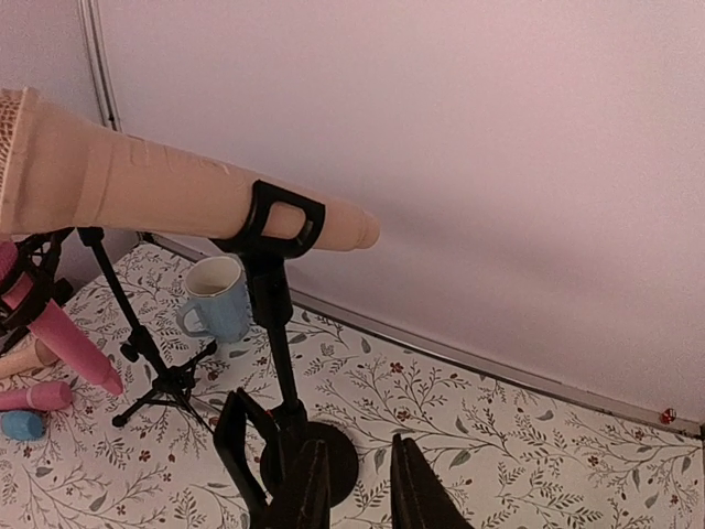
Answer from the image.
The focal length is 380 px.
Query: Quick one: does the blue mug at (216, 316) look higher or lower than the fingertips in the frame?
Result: higher
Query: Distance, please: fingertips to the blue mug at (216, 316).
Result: 42.3 centimeters
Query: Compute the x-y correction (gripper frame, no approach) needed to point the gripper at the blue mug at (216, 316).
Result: left by 18.2 centimeters, down by 17.9 centimeters
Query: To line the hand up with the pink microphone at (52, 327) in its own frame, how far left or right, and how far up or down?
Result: left by 24.3 centimeters, down by 5.9 centimeters
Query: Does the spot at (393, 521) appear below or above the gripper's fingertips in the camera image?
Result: below
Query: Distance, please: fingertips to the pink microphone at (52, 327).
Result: 28.0 centimeters
